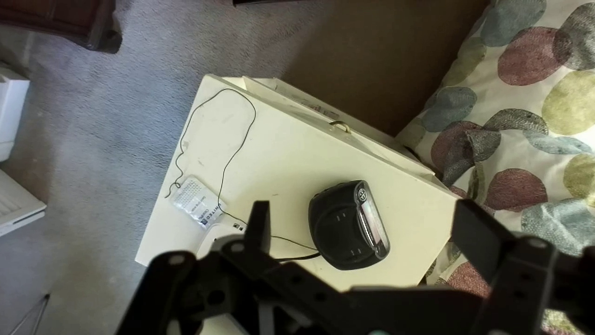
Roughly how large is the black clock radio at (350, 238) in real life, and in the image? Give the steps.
True size ≈ 13.4 cm
Opposite edges: (331, 187), (361, 267)
Size in pixels = √((361 - 331)² + (267 - 187)²) = 85 px
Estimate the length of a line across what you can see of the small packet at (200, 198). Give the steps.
True size ≈ 5.7 cm
Opposite edges: (188, 214), (209, 189)
Size in pixels = √((209 - 188)² + (214 - 189)²) = 33 px
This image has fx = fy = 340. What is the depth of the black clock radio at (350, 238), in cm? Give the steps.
Distance from the camera = focal length · true size / size in pixels = 340 · 13.4 / 85 = 53.6 cm
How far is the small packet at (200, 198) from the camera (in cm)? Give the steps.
Distance from the camera = focal length · true size / size in pixels = 340 · 5.7 / 33 = 58.7 cm
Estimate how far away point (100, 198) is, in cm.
134.4
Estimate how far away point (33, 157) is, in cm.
132.8
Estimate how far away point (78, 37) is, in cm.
104.1
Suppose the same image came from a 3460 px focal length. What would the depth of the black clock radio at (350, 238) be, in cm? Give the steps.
Distance from the camera = focal length · true size / size in pixels = 3460 · 13.4 / 85 = 545.5 cm
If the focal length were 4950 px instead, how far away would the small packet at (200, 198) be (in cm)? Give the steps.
Distance from the camera = focal length · true size / size in pixels = 4950 · 5.7 / 33 = 855.0 cm
